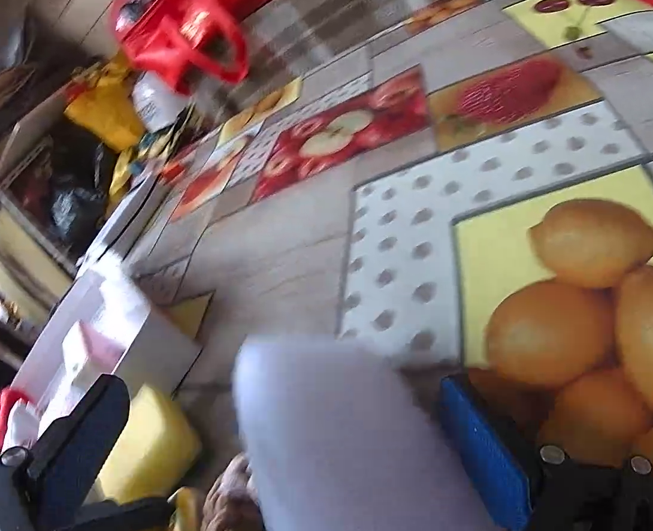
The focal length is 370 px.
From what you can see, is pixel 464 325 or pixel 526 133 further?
pixel 526 133

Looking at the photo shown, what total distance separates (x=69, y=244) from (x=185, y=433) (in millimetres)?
1189

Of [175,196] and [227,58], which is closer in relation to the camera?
[175,196]

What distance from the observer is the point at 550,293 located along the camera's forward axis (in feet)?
0.37

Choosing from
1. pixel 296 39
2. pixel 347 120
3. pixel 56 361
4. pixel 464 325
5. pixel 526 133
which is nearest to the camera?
pixel 464 325

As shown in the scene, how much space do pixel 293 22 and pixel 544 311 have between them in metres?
0.59

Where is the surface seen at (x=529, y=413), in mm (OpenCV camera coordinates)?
(64, 44, 95)

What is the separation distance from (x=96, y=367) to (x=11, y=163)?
1123 mm

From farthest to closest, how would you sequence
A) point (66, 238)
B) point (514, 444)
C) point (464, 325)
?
point (66, 238)
point (464, 325)
point (514, 444)

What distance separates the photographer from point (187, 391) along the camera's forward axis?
0.19 meters

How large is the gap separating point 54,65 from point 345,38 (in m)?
0.95

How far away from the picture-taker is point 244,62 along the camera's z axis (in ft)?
1.81

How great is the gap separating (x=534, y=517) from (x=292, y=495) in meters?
0.06

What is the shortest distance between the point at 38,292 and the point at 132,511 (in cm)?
105.3

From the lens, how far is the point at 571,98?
156mm

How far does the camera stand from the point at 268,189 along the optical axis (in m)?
0.30

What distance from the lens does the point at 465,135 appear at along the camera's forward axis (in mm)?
192

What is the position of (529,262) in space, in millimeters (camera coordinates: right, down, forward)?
(78, -1, 126)

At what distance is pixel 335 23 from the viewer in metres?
0.50

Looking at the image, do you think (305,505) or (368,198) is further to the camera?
(368,198)

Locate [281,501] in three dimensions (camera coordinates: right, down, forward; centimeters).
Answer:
(-1.0, 6.1, 8.1)

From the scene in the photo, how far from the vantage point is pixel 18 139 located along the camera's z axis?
27.42 inches

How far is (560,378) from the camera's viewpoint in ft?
0.31
